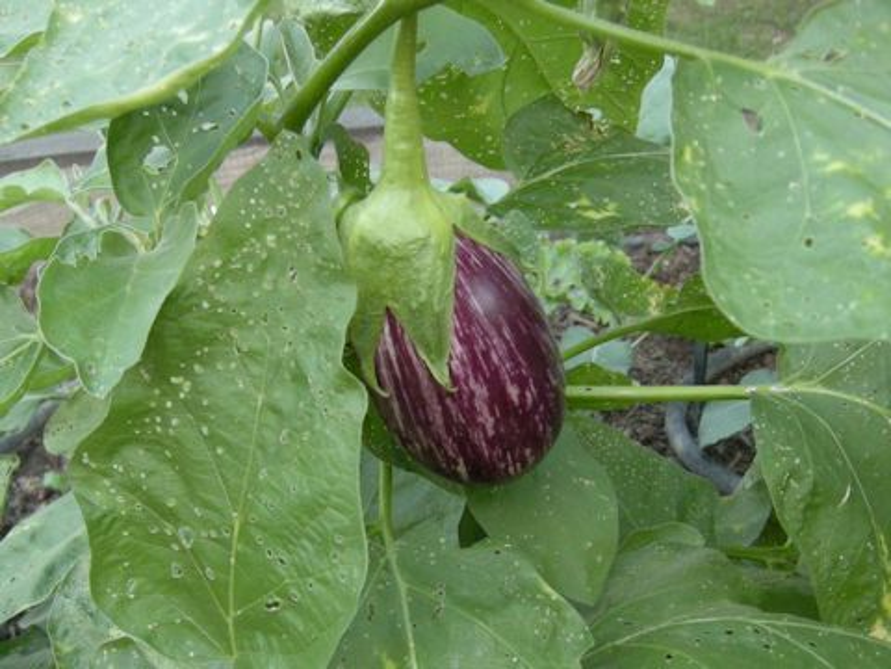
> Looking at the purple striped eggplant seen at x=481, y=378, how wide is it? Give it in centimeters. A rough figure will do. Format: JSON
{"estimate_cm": 8}
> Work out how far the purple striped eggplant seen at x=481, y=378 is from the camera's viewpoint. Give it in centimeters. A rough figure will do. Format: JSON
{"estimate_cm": 78}
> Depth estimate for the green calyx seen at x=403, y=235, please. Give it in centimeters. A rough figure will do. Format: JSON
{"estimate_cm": 76}
